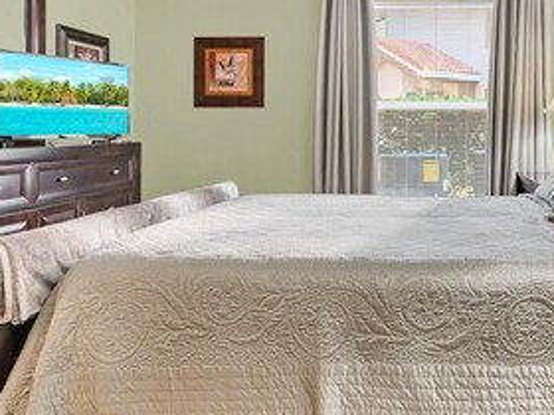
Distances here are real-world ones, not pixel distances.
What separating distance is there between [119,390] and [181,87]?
11.6ft

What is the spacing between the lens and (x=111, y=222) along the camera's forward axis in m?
2.12

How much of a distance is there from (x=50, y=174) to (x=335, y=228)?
5.61ft

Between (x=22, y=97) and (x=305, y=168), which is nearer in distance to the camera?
(x=22, y=97)

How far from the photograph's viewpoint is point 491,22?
13.6 feet

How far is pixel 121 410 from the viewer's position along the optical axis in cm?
177

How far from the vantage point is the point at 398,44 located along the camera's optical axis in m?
4.53

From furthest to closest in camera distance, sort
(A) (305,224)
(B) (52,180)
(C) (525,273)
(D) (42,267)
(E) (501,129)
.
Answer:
1. (E) (501,129)
2. (B) (52,180)
3. (A) (305,224)
4. (D) (42,267)
5. (C) (525,273)

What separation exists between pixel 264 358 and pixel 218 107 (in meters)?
3.47

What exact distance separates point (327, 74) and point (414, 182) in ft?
3.60

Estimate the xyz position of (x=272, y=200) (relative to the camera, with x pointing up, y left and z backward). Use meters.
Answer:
(0.04, 0.01, -3.00)

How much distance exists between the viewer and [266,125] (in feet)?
15.8

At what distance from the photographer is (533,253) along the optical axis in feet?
5.38

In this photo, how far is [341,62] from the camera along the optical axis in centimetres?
442

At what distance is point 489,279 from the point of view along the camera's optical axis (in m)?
1.54

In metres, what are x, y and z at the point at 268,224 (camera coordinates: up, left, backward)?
(-0.05, 0.02, -2.32)

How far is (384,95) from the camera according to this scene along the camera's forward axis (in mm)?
4635

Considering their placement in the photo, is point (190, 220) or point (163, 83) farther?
point (163, 83)

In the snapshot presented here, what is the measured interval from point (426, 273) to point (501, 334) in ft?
0.81

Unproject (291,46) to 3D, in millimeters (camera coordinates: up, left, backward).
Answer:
(1263, -122, -4658)

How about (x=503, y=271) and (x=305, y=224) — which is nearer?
(x=503, y=271)

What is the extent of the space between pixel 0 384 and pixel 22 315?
0.20 metres

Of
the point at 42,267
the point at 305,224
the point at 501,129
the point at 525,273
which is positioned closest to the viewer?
the point at 525,273
